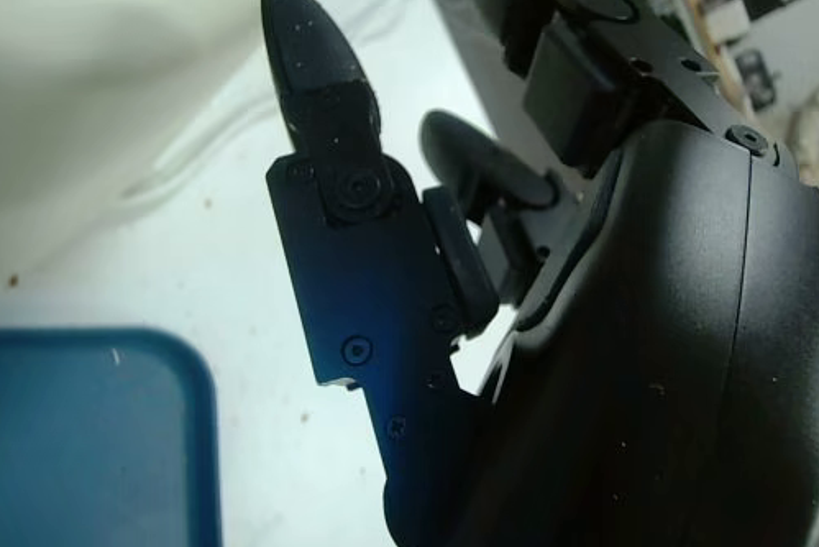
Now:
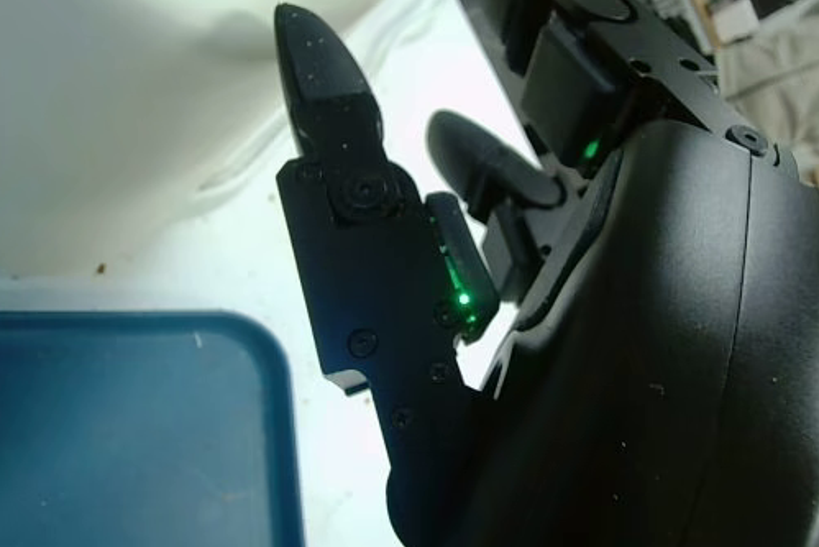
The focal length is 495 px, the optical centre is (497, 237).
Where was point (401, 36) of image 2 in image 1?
[367, 34]
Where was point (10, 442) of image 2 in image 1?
out of view
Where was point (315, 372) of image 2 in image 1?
[250, 387]
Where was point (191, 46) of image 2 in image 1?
[23, 67]
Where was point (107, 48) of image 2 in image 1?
out of view
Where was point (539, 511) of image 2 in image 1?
on the gripper
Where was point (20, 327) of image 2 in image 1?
out of view
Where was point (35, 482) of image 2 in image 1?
out of view
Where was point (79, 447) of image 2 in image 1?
out of view
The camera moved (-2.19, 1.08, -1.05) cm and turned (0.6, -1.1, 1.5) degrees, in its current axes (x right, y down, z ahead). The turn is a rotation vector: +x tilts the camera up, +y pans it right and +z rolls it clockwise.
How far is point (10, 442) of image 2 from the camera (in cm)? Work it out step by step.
Match in image 1: out of view, so can't triangulate
Depth by eye ≈ 15.8 cm
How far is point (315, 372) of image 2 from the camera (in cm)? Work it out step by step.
Match in image 1: (250, 387)
Lens distortion: small
With the camera's turn undone = (250, 387) rotated by (-0.6, 1.1, -1.5) degrees = (265, 398)
Disparity in x = 265 - 315 = -50 px
Pixels from centre = 265 - 497 = -232 px
Depth = (focal length * move right - pixels from centre * move ahead) / disparity = (495 * (-2.19) - (-232) * (-1.05)) / (-50) = (-1084.05 - 243.6) / (-50) = -1327.65 / (-50) = 26.6 cm
